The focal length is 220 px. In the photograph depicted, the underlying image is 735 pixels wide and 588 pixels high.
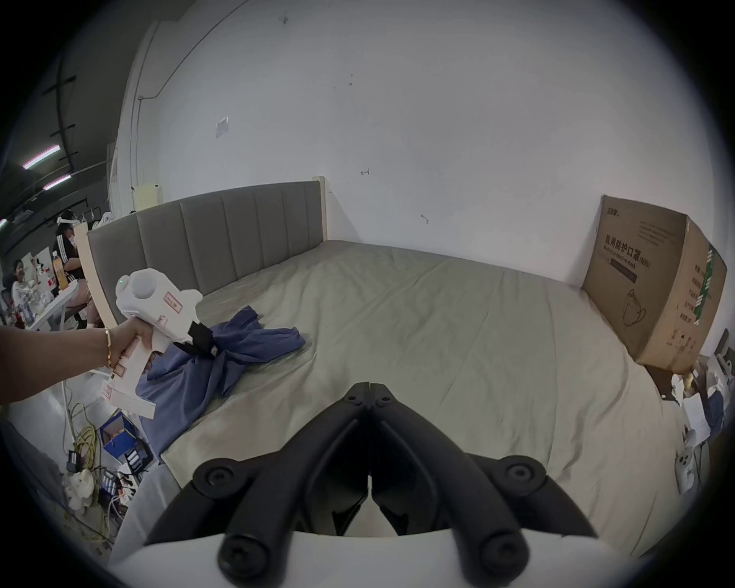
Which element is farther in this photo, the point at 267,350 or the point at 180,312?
the point at 267,350

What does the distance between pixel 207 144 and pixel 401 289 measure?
7.488ft

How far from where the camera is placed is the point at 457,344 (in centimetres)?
45.2

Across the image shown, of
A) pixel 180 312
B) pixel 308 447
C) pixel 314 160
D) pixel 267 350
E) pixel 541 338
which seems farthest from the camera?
pixel 314 160

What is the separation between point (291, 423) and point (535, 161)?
1.25 meters

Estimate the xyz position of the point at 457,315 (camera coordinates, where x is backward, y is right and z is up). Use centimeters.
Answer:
(-55.1, 24.2, -5.7)

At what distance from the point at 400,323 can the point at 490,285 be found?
439mm

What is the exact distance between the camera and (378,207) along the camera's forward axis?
109.7cm

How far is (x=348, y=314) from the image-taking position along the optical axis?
1.822ft

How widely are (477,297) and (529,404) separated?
0.40m

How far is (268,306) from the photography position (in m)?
0.58

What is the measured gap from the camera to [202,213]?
0.56 metres

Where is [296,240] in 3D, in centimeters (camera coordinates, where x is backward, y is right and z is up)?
(-103.5, -35.6, 26.8)

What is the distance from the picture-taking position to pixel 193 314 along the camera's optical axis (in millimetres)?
311

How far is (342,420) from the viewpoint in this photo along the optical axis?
0.249ft

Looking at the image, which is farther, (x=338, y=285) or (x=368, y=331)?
(x=338, y=285)

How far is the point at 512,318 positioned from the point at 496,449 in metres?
0.41

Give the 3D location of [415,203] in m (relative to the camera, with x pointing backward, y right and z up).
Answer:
(-1.009, 0.243, 0.456)

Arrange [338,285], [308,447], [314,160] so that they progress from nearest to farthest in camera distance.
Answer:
[308,447] < [338,285] < [314,160]

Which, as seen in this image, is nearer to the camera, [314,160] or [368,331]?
[368,331]

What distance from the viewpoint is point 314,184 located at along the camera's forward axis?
3.486 ft

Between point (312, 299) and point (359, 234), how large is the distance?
0.70 metres

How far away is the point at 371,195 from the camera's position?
108.4 cm
